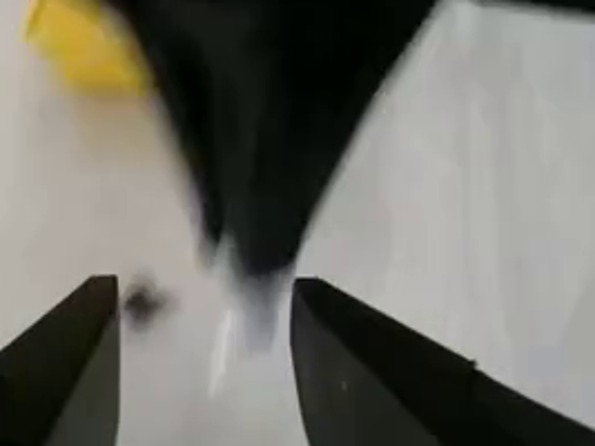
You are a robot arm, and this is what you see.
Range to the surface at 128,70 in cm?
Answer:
43.3 centimetres
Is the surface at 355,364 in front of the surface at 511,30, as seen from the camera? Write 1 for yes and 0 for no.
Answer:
1
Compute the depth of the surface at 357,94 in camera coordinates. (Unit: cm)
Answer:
14.6 centimetres
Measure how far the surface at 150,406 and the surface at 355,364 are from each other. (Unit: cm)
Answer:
28.3 centimetres
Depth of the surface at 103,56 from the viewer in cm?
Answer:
42.1 centimetres
